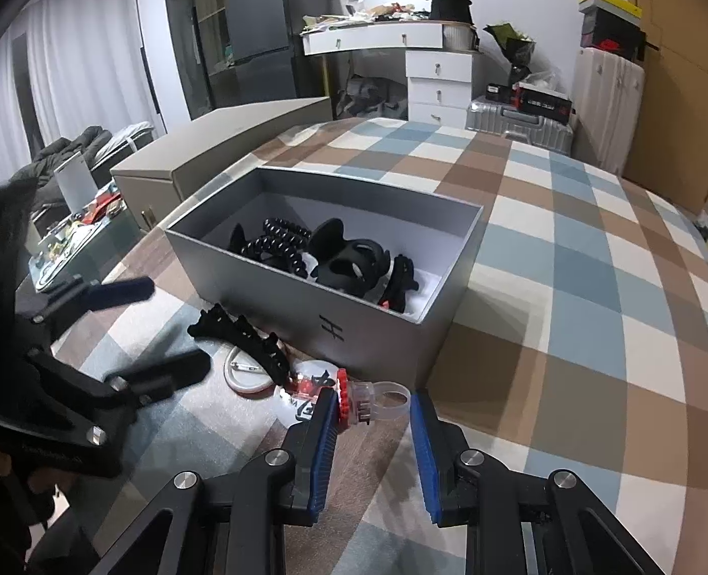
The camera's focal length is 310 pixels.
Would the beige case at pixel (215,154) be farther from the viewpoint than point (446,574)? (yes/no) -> Yes
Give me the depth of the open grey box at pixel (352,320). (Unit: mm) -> Approximately 128 millimeters
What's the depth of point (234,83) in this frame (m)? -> Approximately 1.87 meters
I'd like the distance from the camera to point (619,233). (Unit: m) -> Approximately 0.25 meters
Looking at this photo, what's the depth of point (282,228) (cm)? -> Approximately 22 centimeters
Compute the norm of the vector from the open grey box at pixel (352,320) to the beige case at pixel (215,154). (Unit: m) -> Approximately 0.40 meters
